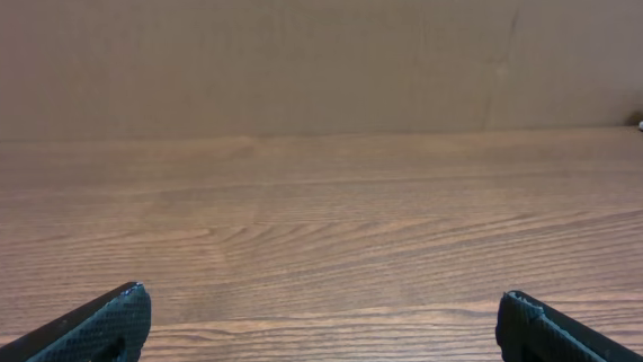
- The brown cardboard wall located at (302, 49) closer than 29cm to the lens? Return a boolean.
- False
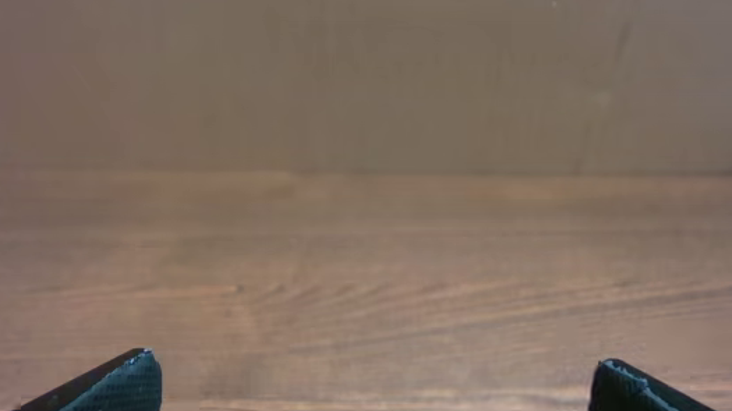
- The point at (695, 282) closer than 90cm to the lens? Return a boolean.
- True
